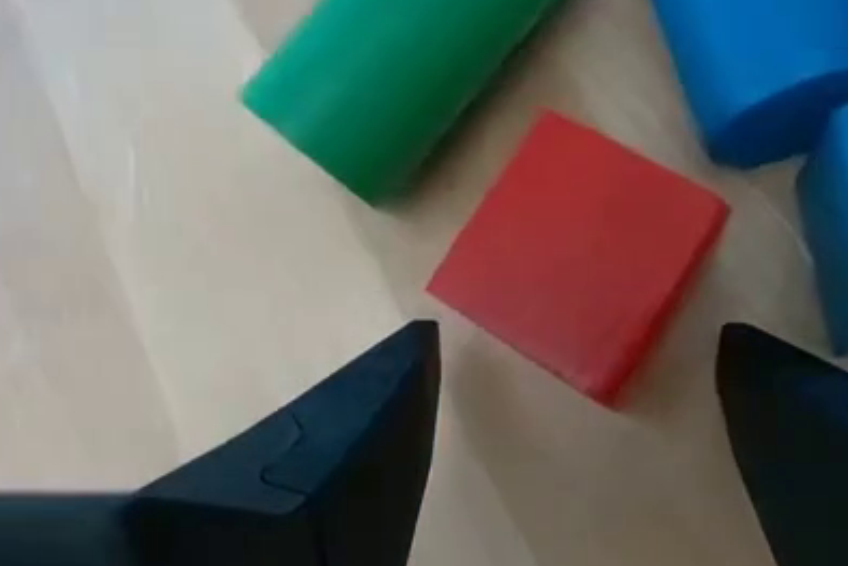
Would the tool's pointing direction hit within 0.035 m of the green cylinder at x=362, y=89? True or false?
False
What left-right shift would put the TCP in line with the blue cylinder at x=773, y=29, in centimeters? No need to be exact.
2 cm right
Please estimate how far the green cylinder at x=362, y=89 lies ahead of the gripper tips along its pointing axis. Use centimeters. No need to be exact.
~1 cm
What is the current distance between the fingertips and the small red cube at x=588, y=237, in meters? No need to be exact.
~0.03 m
